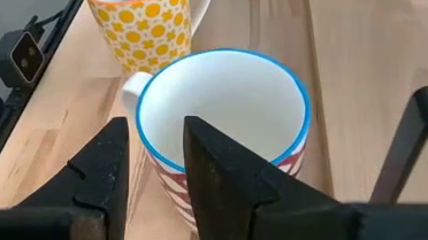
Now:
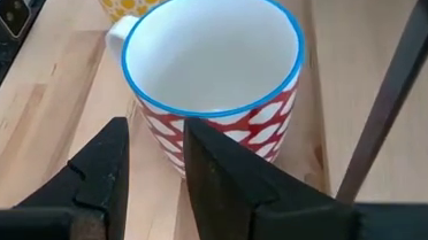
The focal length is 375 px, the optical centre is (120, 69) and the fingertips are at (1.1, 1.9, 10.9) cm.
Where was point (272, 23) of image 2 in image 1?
[280, 86]
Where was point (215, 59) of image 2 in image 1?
[225, 115]
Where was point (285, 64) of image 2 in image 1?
[293, 127]
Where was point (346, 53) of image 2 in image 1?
[353, 111]
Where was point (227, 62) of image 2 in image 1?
[236, 119]
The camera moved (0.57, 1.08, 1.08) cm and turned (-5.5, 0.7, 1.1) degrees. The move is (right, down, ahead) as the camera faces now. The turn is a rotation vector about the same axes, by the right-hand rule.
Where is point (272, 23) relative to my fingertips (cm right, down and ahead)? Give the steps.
In image 1: (280, 86)
Lens distortion: small
Without the rotation = (280, 86) rotated by (5.5, -0.7, -1.1) degrees = (275, 47)
Disparity in y = 47 - 23 = 24 px
Pixels from centre = 47 - 69 = -22 px
Depth = (focal length × move down - pixels from centre × move ahead) / disparity = (375 × 1.08 - (-22) × 1.08) / 24 = (405 - (-23.76)) / 24 = 428.76 / 24 = 17.9 cm
Right of the camera = (x - centre x) × depth / focal length = (272 - 120) × 17.9 / 375 = 7.3 cm
Down from the camera = (y - centre y) × depth / focal length = (23 - 69) × 17.9 / 375 = -2.2 cm
From the fingertips = (right, down, depth) - fingertips = (7.3, -2.2, 17.9) - (1.1, 1.9, 10.9) = (6.2, -4.1, 7.0) cm
Would the fingertips close on that exact spot? no
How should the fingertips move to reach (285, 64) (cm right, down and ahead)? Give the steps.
In image 1: (293, 127)
Lens distortion: small
Without the rotation = (293, 127) rotated by (5.5, -0.7, -1.1) degrees = (287, 87)
Disparity in y = 87 - 64 = 23 px
Pixels from centre = 87 - 69 = 18 px
Depth = (focal length × move down - pixels from centre × move ahead) / disparity = (375 × 1.08 - 18 × 1.08) / 23 = (405 - 19.44) / 23 = 385.56 / 23 = 16.8 cm
Right of the camera = (x - centre x) × depth / focal length = (285 - 120) × 16.8 / 375 = 7.4 cm
Down from the camera = (y - centre y) × depth / focal length = (64 - 69) × 16.8 / 375 = -0.2 cm
From the fingertips = (right, down, depth) - fingertips = (7.4, -0.2, 16.8) - (1.1, 1.9, 10.9) = (6.3, -2.1, 5.9) cm
Would the fingertips close on that exact spot? no
